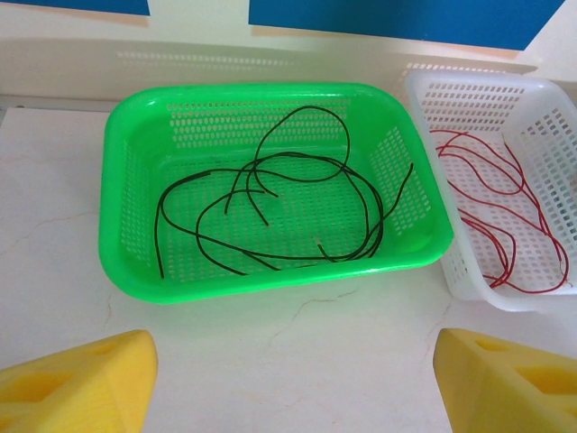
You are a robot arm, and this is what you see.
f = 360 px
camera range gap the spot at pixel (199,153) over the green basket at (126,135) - 9.2 centimetres.
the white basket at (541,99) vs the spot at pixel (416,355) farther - The white basket at (541,99).
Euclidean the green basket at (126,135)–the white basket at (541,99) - 60.3 centimetres.
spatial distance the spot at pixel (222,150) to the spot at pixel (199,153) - 3.2 centimetres.
